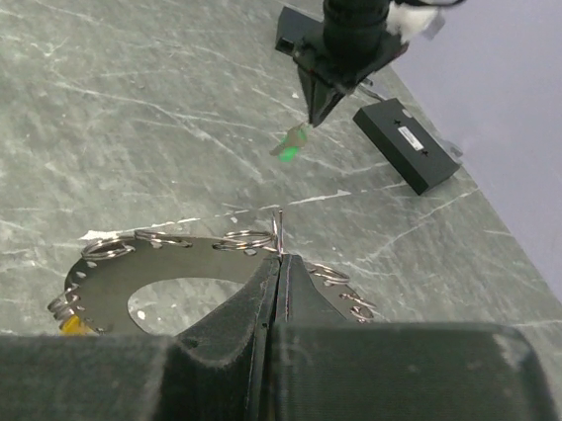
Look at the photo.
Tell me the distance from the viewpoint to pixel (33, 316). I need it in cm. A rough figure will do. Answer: Pixel (33, 316) sits about 34 centimeters away.
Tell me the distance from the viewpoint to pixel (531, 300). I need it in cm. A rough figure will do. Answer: Pixel (531, 300) sits about 59 centimeters away.
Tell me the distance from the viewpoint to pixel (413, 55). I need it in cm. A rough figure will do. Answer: Pixel (413, 55) sits about 78 centimeters away.
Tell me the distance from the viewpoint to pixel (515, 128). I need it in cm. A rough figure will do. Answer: Pixel (515, 128) sits about 65 centimeters away.
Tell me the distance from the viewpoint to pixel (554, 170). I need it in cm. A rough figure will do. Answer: Pixel (554, 170) sits about 61 centimeters away.
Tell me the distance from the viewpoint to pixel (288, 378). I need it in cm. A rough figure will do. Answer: Pixel (288, 378) sits about 3 centimeters away.
